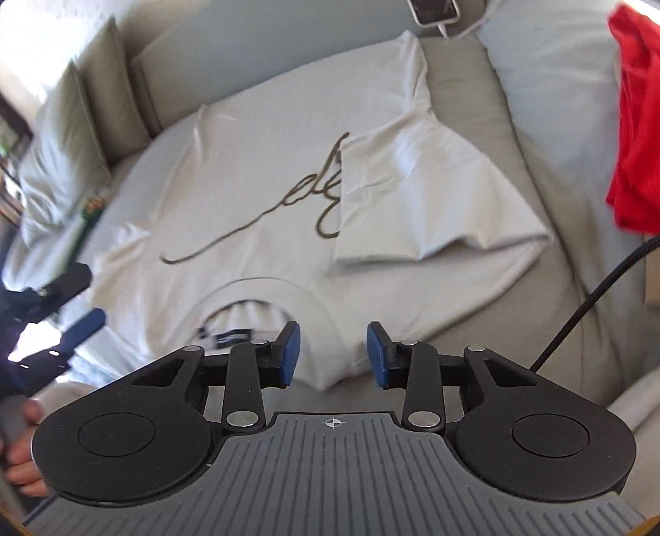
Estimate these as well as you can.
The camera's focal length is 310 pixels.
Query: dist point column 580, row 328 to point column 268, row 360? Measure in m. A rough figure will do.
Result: 0.17 meters
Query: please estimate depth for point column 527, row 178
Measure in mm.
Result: 206 millimeters
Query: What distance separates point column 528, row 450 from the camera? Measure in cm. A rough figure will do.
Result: 4 centimeters
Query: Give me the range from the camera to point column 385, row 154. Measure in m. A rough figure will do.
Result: 0.25 meters
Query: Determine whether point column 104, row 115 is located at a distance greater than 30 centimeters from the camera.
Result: yes
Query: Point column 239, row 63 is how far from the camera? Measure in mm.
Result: 537 millimeters
